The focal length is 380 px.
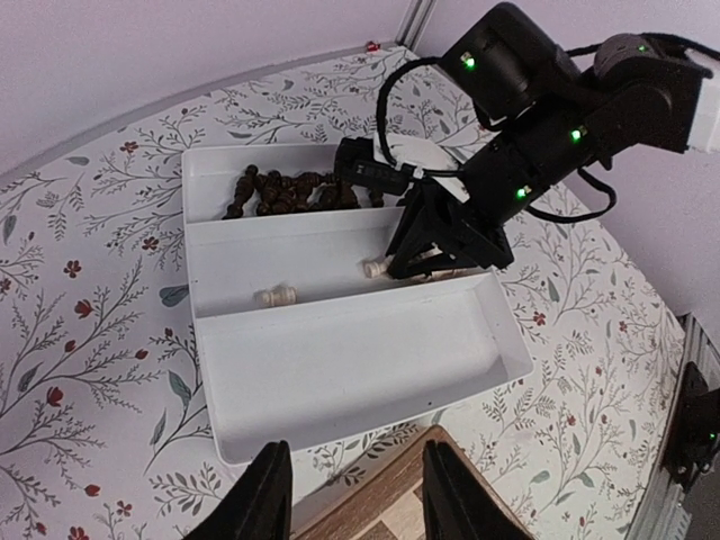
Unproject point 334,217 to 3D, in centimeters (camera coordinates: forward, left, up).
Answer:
(33.2, 1.9, 4.1)

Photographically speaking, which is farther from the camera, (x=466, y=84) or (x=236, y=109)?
(x=236, y=109)

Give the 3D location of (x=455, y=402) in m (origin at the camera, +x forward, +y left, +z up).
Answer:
(0.293, -0.080, -0.112)

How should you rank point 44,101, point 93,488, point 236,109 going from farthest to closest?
point 236,109 > point 44,101 > point 93,488

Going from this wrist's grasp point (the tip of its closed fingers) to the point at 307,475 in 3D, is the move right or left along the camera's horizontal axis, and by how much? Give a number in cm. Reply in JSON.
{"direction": "left", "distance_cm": 3.5}

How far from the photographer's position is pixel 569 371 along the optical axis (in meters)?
0.359

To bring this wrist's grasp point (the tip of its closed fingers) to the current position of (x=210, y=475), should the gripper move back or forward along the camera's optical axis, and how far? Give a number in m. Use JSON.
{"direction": "forward", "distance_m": 0.133}

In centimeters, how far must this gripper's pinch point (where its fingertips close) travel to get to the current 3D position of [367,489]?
17.1

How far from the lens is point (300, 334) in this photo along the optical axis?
298mm

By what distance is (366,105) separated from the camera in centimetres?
47.6

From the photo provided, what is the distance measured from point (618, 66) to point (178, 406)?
0.359 meters

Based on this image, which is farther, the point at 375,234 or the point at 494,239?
the point at 375,234

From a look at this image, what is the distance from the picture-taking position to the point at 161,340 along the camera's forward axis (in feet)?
0.861

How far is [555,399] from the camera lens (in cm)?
33.6

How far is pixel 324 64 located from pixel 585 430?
56.9 centimetres

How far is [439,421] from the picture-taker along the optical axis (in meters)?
0.294

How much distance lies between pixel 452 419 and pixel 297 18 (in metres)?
0.522

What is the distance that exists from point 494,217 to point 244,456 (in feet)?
0.811

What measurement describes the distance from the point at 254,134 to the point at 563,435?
1.477 feet

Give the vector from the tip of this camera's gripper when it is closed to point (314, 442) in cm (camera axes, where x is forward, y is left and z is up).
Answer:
(15.7, 3.0, -7.4)

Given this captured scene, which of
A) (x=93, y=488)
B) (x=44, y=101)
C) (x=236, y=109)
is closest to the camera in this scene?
(x=93, y=488)

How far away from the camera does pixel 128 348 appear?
0.823ft

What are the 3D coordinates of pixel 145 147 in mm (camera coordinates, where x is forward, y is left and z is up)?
(343, 218, 121)

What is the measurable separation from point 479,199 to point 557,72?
4.25 inches

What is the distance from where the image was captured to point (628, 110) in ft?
0.552

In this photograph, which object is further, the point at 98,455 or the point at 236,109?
the point at 236,109

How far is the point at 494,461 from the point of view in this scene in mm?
289
